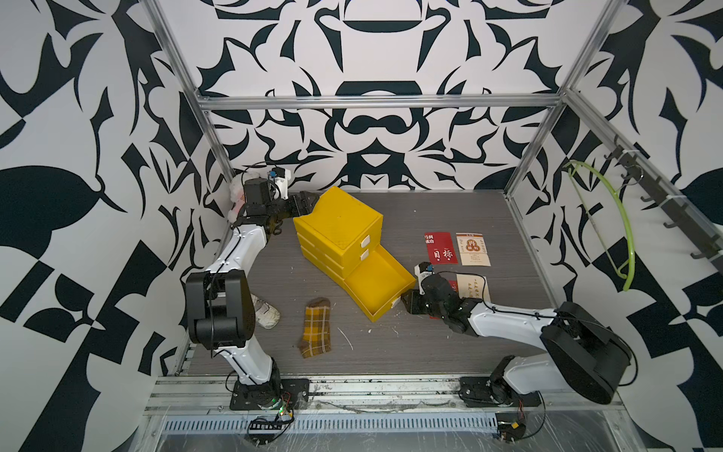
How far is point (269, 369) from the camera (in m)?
0.647
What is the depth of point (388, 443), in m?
0.691
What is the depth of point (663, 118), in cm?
64.1
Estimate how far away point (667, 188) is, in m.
0.613
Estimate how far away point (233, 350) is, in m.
0.513
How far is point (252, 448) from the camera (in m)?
0.682
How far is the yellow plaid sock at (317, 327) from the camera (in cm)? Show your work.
Physical size ≈ 8.4 cm
Edge pixels: (303, 327), (331, 327)
Apparent size = 331 - 303 = 28 px
Focal length ≈ 290 px
Distance = focal length * physical size / apparent size = 290 * 8.4 / 28 = 87.0 cm
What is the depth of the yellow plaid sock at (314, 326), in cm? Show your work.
Physical size ≈ 16.9 cm
Edge pixels: (313, 297), (315, 355)
Apparent size = sqrt((315 - 313)^2 + (355 - 297)^2) = 58 px
Distance = focal length * physical size / apparent size = 290 * 16.9 / 58 = 84.5 cm
